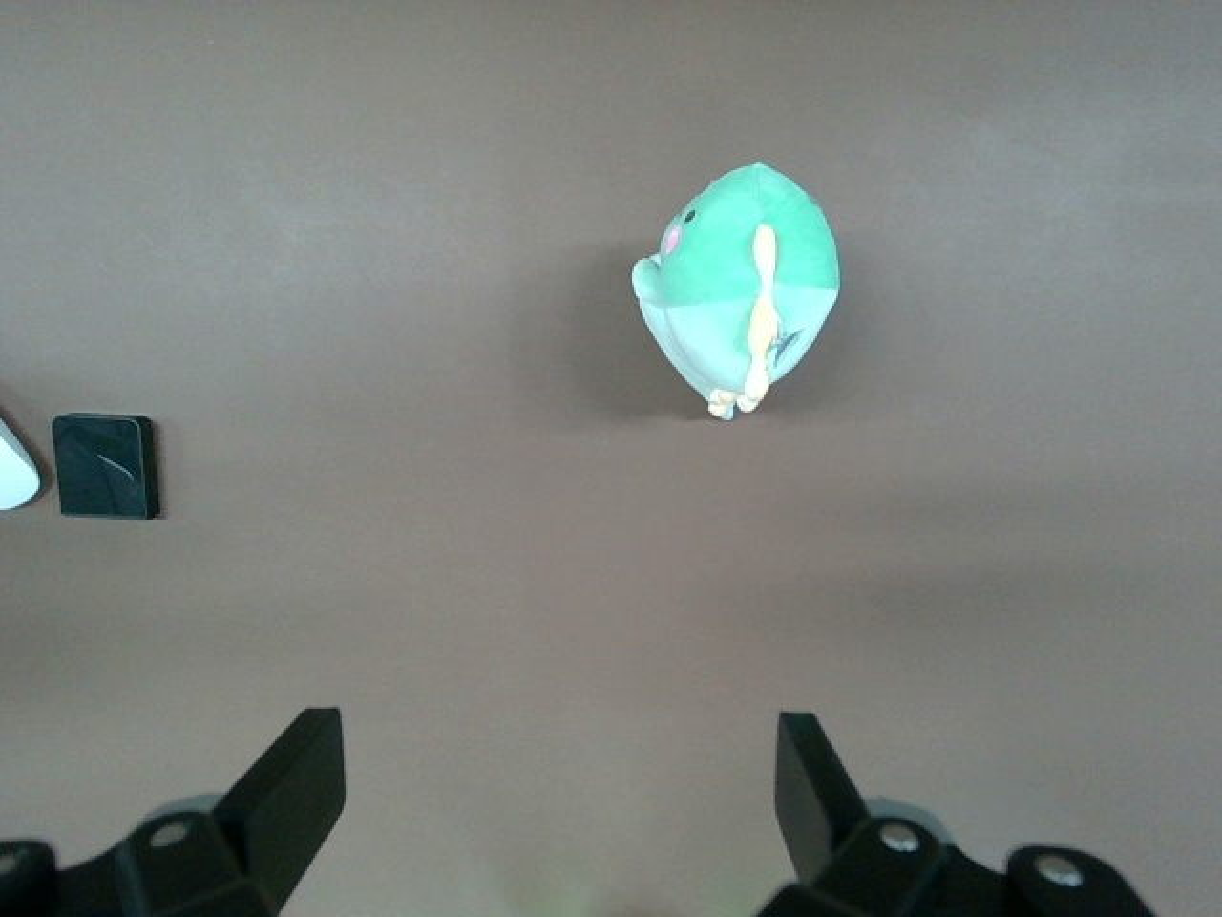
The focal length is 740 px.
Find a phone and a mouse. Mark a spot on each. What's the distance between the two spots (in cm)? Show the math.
Phone: at (105, 467), depth ≈ 58.9 cm
Mouse: at (14, 467), depth ≈ 59.0 cm
Gap in the image plane ≈ 7.5 cm
Depth gap = 59.0 − 58.9 = 0.1 cm
Total distance = √(gap in the image plane² + depth gap²) = √(7.5² + 0.1²) = 7.5 cm
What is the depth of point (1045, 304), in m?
0.567
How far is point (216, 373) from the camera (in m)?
0.589
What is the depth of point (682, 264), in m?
0.419
